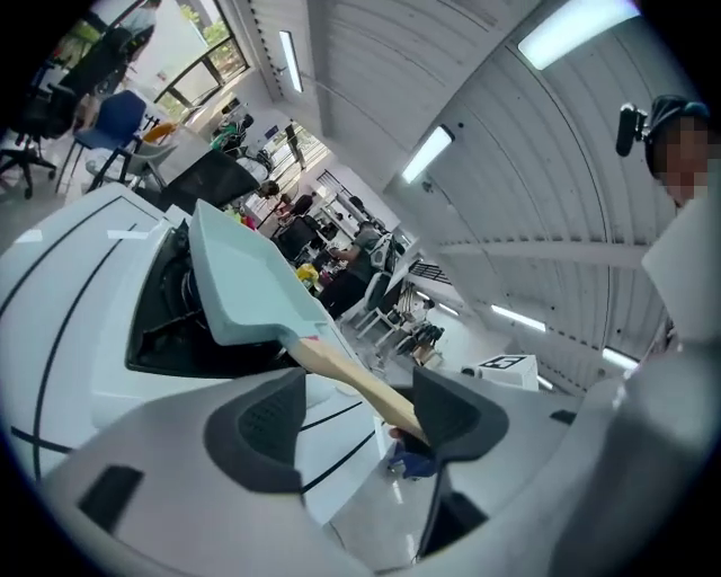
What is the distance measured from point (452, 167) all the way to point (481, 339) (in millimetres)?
4422

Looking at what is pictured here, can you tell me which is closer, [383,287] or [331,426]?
[331,426]

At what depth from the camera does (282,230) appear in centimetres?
266.9

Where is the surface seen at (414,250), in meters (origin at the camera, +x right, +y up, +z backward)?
(1.176, 0.820, -3.703)

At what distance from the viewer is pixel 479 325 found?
14.360 ft

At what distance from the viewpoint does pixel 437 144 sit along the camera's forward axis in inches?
52.58

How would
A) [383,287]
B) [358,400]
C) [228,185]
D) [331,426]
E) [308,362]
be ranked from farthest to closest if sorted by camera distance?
1. [383,287]
2. [228,185]
3. [358,400]
4. [331,426]
5. [308,362]

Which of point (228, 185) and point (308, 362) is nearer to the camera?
point (308, 362)

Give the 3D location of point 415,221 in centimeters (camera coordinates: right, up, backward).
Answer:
(121.6, 150.1, -365.2)

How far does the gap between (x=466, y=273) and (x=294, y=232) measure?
382.6 cm

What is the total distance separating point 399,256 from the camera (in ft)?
11.61

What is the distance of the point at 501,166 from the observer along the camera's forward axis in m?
1.26

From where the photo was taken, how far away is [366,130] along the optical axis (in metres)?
2.23

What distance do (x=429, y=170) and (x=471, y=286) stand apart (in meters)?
3.06

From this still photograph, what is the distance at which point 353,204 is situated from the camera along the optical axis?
3.05 meters

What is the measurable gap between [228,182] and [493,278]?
4.03 metres

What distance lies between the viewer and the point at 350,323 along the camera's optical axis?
3.86 m

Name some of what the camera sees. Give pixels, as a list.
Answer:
- pan handle [349,379]
